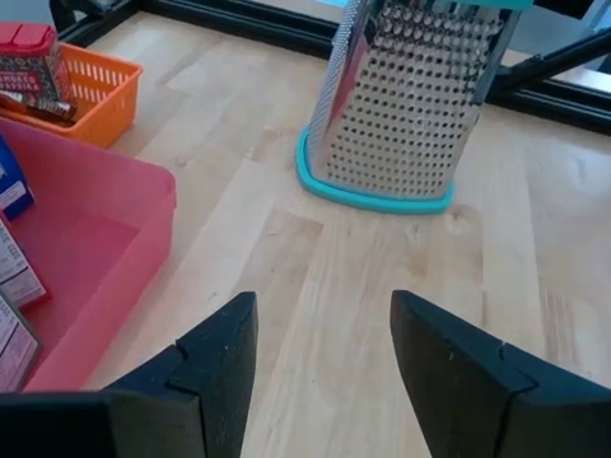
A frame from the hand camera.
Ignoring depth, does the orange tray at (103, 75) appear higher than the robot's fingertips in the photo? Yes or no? Yes
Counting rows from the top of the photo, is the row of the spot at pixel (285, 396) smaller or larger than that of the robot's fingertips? Larger
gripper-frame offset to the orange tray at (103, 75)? Left by 18.4 centimetres, up by 6.3 centimetres and forward by 32.5 centimetres
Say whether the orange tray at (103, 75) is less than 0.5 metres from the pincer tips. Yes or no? Yes
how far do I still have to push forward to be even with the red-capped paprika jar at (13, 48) 26.6 centimetres
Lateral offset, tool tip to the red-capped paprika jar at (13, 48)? Left by 23.1 centimetres
